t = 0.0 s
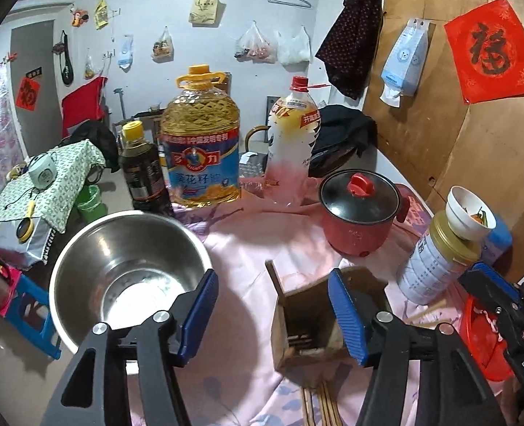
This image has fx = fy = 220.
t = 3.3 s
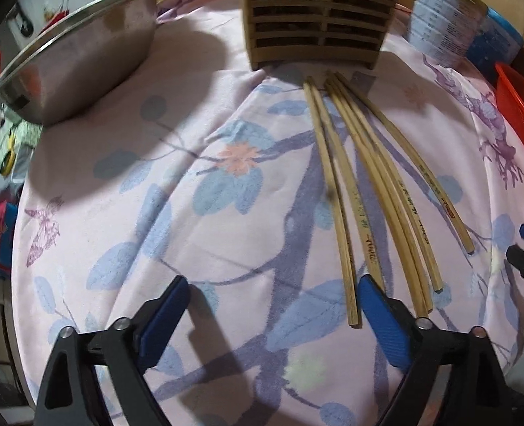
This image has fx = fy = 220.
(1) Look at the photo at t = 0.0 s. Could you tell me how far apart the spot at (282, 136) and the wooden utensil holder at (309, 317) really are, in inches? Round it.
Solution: ~13 inches
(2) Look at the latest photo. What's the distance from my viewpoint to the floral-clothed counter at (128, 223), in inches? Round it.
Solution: ~5 inches
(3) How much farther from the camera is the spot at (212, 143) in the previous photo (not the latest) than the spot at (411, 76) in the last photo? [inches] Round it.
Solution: 8 inches
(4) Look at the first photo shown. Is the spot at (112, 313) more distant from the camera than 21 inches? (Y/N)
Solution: N
